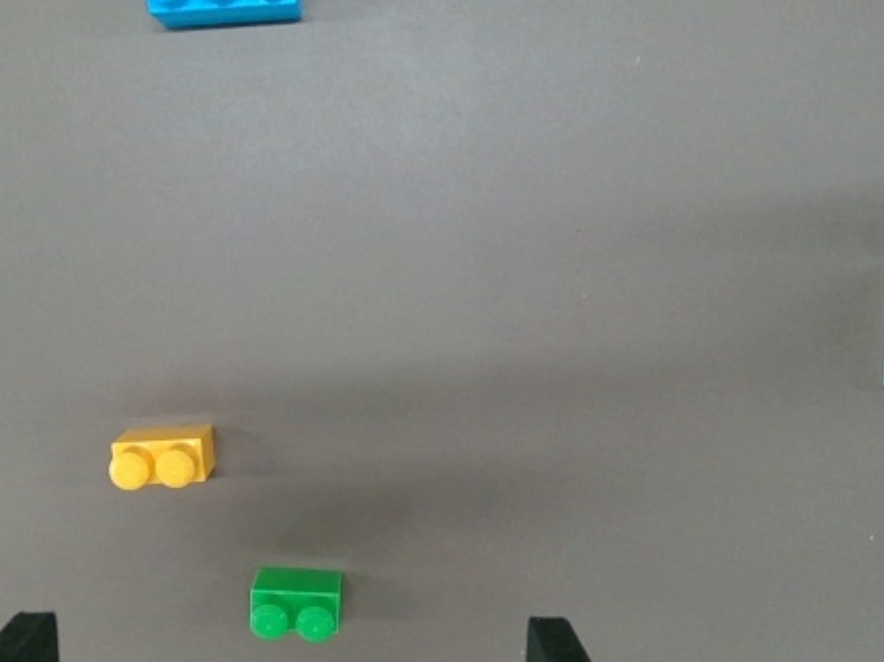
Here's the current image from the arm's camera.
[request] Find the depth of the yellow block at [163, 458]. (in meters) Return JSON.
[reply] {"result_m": 0.528}
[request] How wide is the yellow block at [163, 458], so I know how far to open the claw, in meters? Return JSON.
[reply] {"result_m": 0.038}
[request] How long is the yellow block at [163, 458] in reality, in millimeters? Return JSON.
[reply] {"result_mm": 69}
